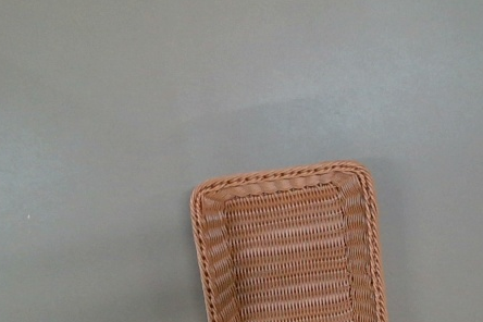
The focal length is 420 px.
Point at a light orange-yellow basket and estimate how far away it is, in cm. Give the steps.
Location: (287, 237)
Opposite edges: (205, 301), (382, 276)
Span in pixels = sqrt((382 - 205)^2 + (301 - 276)^2) = 179 px
Real span ≈ 24.3 cm
Distance from the camera = focal length * real span / span in pixels = 420 * 24.3 / 179 = 57.0 cm
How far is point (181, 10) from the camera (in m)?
0.578
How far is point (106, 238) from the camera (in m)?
0.617
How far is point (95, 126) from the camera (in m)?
0.597
